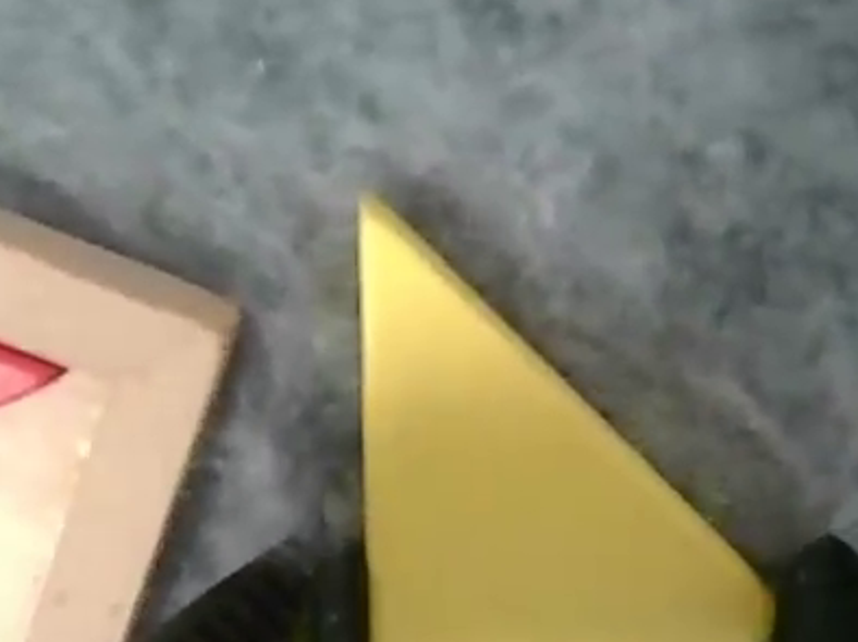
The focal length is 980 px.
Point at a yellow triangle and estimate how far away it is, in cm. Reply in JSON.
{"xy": [558, 601], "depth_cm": 11.0}
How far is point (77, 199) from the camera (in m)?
0.10
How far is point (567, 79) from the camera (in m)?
0.10
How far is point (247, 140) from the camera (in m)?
0.10
